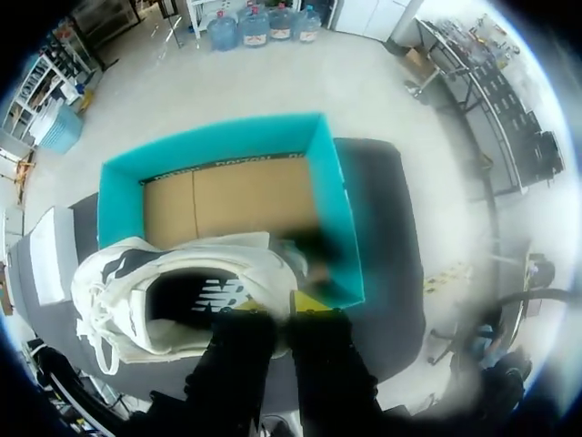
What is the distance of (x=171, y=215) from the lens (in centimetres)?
36.6

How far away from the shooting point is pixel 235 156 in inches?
14.36

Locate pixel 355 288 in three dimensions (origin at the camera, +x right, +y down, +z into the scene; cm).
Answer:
(10.0, 9.6, 25.0)

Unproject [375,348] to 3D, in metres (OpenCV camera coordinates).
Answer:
(0.231, 0.327, 0.373)

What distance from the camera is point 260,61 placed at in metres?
1.33

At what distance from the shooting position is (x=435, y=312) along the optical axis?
3.829ft

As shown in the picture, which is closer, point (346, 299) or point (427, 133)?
point (346, 299)

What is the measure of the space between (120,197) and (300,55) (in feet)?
6.43

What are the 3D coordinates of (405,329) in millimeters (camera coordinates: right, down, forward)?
(326, 294, 385)

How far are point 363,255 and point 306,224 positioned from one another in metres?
0.15

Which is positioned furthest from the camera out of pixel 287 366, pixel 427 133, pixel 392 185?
pixel 427 133

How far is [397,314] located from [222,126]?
55.7cm

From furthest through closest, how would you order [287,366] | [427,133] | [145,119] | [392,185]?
[427,133]
[145,119]
[392,185]
[287,366]

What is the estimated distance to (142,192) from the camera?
35.9 centimetres

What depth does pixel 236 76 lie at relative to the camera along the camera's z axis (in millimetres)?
1295

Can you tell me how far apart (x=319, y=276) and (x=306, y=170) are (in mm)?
222

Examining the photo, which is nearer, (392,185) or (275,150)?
(275,150)

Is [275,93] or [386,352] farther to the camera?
[275,93]

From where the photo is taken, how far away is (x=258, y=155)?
0.38m

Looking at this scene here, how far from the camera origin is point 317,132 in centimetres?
29.7

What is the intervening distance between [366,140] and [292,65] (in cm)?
153.2

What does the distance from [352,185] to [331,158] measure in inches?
6.49

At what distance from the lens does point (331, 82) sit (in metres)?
1.34
